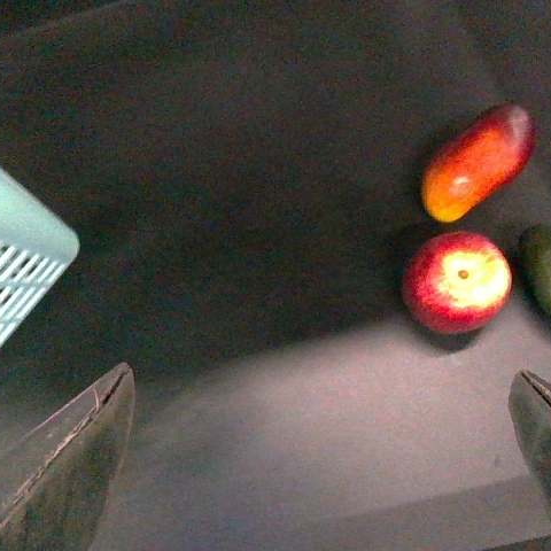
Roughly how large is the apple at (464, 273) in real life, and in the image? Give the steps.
Physical size ≈ 8.0 cm
Edges: (418, 320), (494, 244)
Size in the image = √((494 − 418)² + (320 − 244)²) = 107 px
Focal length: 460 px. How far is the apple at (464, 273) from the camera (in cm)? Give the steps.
Distance = focal length × physical size ÷ size in the image = 460 × 8.0 ÷ 107 = 34.4 cm
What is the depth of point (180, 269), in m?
0.43
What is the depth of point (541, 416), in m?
0.09
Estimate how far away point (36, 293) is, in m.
0.41
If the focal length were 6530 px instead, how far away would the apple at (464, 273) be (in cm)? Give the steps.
Distance = focal length × physical size ÷ size in the image = 6530 × 8.0 ÷ 107 = 488.2 cm
